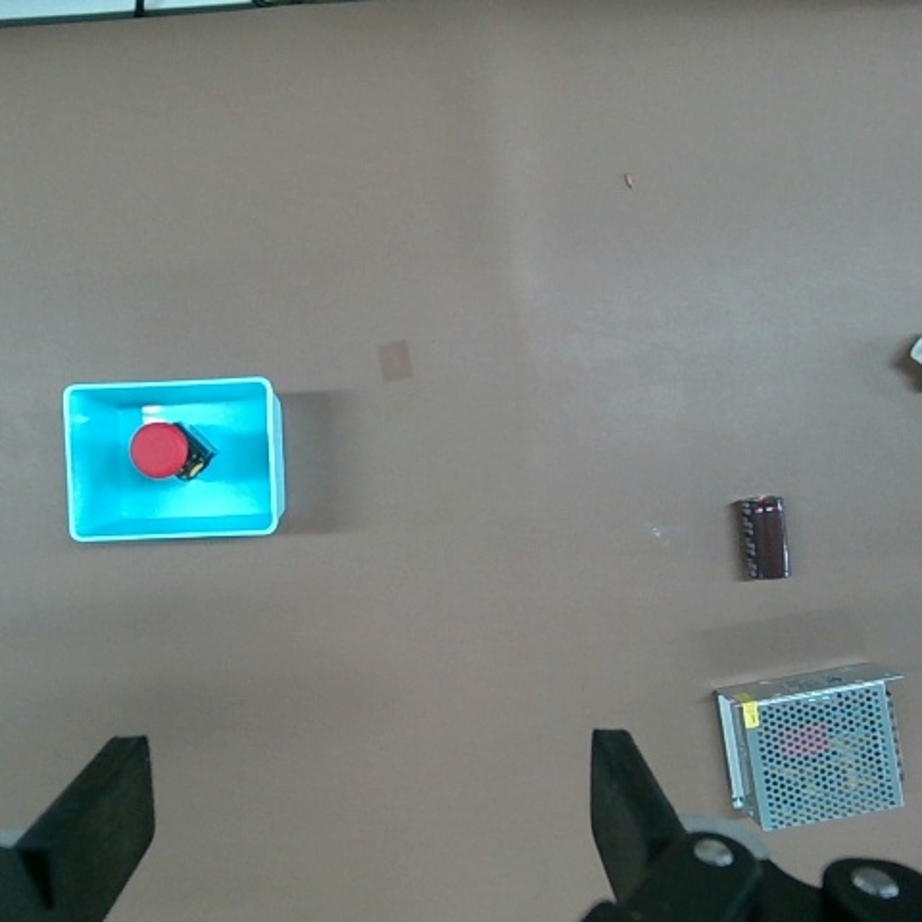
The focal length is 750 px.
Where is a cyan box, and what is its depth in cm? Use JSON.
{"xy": [269, 450], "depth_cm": 51.8}
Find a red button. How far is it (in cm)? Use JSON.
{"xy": [160, 450], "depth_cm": 49.7}
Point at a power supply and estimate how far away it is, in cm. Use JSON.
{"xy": [807, 746], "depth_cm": 55.3}
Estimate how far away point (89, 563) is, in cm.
57.7
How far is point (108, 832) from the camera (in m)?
0.129
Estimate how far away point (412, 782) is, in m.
0.581
